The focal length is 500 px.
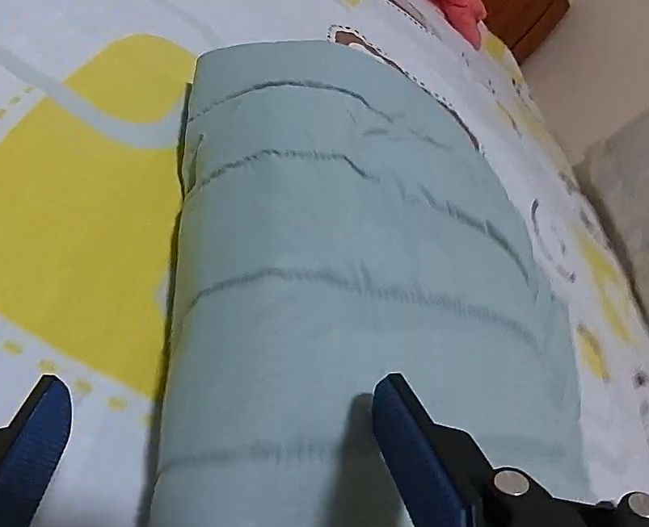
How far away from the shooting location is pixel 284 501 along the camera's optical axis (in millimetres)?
114

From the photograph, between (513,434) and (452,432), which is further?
(513,434)

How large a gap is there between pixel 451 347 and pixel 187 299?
8.8cm

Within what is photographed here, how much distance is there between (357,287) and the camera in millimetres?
157

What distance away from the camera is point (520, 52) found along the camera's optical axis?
5.537 ft

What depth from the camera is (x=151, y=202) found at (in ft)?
0.65

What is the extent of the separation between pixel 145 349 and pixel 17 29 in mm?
170

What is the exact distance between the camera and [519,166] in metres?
0.75

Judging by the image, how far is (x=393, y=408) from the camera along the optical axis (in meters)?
0.11

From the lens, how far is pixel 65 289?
151 mm

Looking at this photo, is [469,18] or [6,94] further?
[469,18]

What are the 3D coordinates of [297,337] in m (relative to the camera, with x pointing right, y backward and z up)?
(-0.008, -0.141, -0.021)

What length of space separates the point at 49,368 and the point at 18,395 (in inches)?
0.55

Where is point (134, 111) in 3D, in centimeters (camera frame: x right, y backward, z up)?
(-8.9, -21.9, 7.4)

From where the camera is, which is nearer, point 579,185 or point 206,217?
point 206,217

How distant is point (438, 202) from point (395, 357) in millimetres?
90

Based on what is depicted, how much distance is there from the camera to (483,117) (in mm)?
757

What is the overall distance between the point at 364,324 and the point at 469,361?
41 mm

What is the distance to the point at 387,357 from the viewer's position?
145 millimetres

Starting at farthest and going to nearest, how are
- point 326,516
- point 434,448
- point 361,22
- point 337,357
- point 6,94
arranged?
point 361,22, point 6,94, point 337,357, point 326,516, point 434,448

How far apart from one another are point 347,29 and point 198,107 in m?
0.38

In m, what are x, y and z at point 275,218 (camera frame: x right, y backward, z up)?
(-0.016, -0.166, 0.015)

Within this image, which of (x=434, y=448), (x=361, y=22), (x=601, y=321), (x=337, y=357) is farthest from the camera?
(x=601, y=321)
